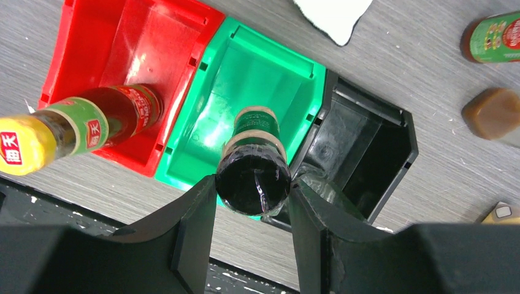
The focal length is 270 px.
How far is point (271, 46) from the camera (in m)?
0.280
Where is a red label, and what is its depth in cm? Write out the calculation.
Position in the image: (11, 154)
Edges: (11, 131), (11, 164)
Span in the image = 164 - 131 = 33 px
Actual span ~ 1.8 cm
Depth = focal length * actual span / span in the image = 270 * 1.8 / 33 = 14.7 cm
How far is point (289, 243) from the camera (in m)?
0.393
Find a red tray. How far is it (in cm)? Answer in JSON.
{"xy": [130, 41], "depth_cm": 30.3}
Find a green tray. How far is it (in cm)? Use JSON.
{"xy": [253, 73], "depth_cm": 32.0}
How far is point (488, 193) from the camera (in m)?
0.388
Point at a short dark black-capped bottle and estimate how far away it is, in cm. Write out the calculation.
Position in the image: (253, 174)
Edges: (221, 161), (286, 161)
Span in the image = 286 - 221 = 65 px
Actual span ~ 3.4 cm
Depth = focal length * actual span / span in the image = 270 * 3.4 / 65 = 14.1 cm
